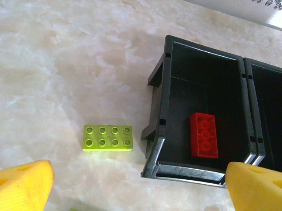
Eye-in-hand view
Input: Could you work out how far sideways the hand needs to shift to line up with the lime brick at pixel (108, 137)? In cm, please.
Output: Left by 4 cm.
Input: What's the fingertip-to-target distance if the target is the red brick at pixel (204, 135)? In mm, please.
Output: About 189 mm.
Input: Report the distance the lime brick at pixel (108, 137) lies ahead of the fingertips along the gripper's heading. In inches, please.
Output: About 4 in.
